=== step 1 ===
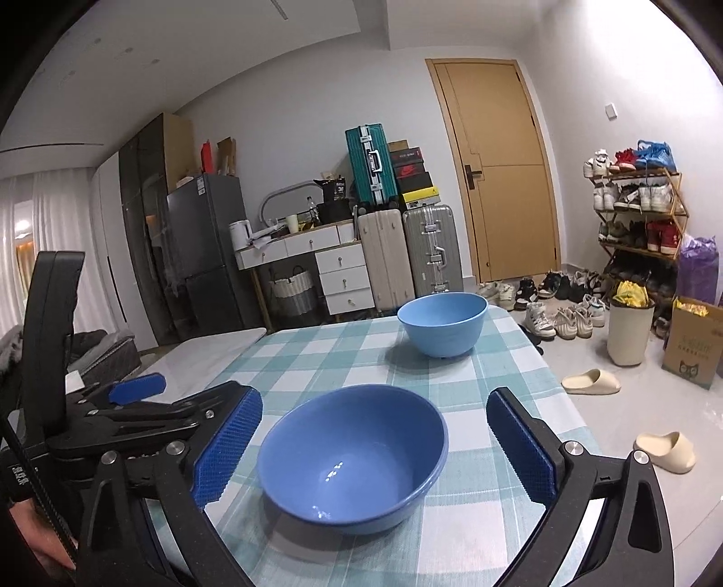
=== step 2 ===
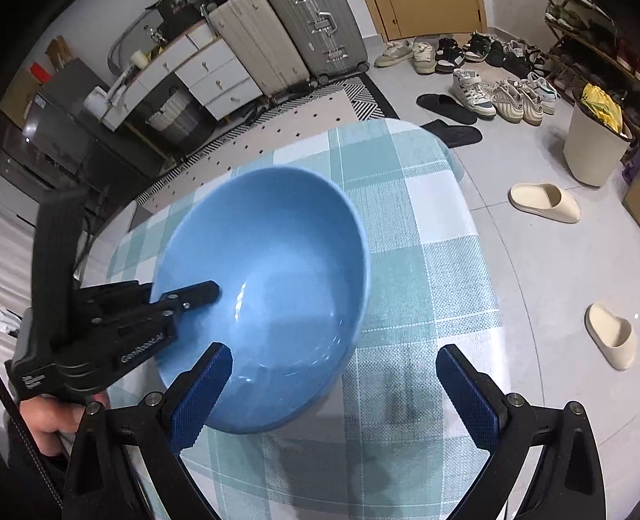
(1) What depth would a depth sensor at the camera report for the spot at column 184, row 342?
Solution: 0.166 m.
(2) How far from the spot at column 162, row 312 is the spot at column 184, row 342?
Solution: 0.045 m.
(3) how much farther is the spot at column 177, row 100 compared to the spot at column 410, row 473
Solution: 1.031 m.
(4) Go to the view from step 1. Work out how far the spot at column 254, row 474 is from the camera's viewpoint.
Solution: 0.287 m.
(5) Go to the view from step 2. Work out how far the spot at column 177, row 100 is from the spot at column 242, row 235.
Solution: 1.606 m.
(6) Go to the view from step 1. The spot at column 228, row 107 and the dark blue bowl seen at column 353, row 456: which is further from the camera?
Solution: The spot at column 228, row 107.
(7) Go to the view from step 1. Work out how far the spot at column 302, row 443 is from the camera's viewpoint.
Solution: 0.259 m.
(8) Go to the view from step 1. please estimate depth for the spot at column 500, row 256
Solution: 2.224 m.
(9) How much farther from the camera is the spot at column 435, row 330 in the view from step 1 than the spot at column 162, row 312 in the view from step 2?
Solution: 0.283 m.
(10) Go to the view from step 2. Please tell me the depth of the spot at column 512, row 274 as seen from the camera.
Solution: 0.515 m.
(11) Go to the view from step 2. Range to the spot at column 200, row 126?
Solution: 1.374 m.
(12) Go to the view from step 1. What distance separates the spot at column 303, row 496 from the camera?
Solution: 0.211 m.
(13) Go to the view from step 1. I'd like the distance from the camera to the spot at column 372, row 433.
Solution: 0.279 m.
